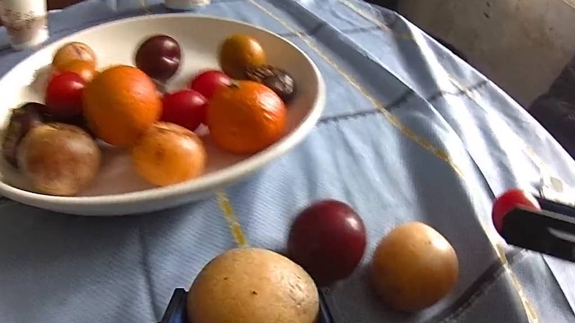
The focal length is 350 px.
[request] If the orange @ (x=244, y=113) shifted slightly left in the frame, would the horizontal distance between the orange @ (x=244, y=113) and the paper cup shrink?
[reply] Yes.
[request] Would a depth camera at this viewpoint give the paper cup a lesser depth reading than the red tomato @ (x=514, y=196)?
[reply] No.
[request] If the two objects switched spots, which would shift left in the camera's view, the orange @ (x=244, y=113) or the paper cup?
[reply] The orange.
[request] In a left-right flipped copy of this picture, which side would the red tomato @ (x=514, y=196) be on relative to the tan fruit @ (x=250, y=300), right or left?
[reply] Left.
[request] Would the tan fruit @ (x=250, y=300) need a longer hook than the paper cup to pull it in to the camera?
[reply] No.
[request] Flicking between left and right images of a stereo camera here, which would appear to jump less: the tan fruit @ (x=250, y=300) or the orange @ (x=244, y=113)?
[reply] The orange.
